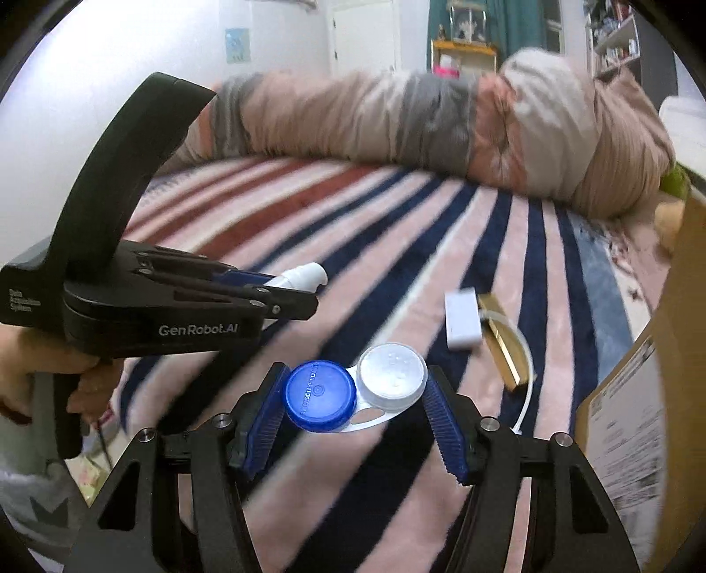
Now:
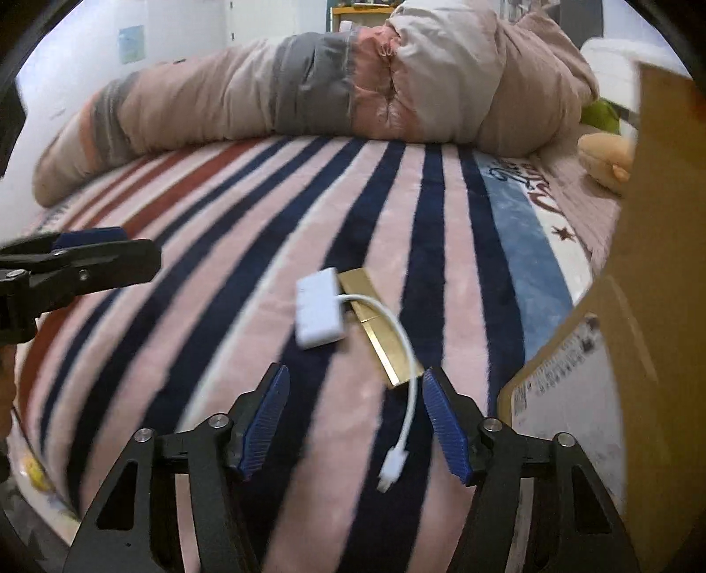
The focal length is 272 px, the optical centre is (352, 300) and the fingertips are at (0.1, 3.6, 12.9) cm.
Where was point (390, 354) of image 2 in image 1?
[515, 362]
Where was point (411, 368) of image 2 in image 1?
[530, 374]
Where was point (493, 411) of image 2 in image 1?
[573, 420]
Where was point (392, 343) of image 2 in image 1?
[516, 354]
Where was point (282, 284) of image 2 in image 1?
[427, 296]
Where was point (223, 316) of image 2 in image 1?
[377, 312]
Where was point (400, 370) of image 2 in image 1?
[521, 375]
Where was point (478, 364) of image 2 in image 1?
[566, 384]
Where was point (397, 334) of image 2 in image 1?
[521, 348]
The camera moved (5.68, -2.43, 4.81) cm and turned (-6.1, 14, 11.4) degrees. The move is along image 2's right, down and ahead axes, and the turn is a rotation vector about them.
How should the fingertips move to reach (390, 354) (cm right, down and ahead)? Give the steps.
Match in image 1: (515, 362)
Lens distortion: too large to triangulate
Depth ≈ 14.5 cm
Right of the camera = (x - centre x) × depth / focal length = (390 - 352) × 14.5 / 272 = 2.0 cm
Down from the camera = (y - centre y) × depth / focal length = (354 - 300) × 14.5 / 272 = 2.9 cm
Offset = (right, down, depth) - fingertips = (2.0, 2.9, 14.5) - (0.1, 3.6, 12.9) = (1.9, -0.7, 1.6) cm
Would the fingertips close on that exact spot? no
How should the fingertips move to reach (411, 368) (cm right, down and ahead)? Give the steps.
Match in image 1: (530, 374)
Lens distortion: too large to triangulate
Depth ≈ 13.9 cm
Right of the camera ≈ 3.1 cm
Down from the camera ≈ 3.6 cm
Offset = (right, down, depth) - fingertips = (3.1, 3.6, 13.9) - (0.1, 3.6, 12.9) = (3.0, 0.0, 1.0) cm
Would the fingertips close on that exact spot? maybe
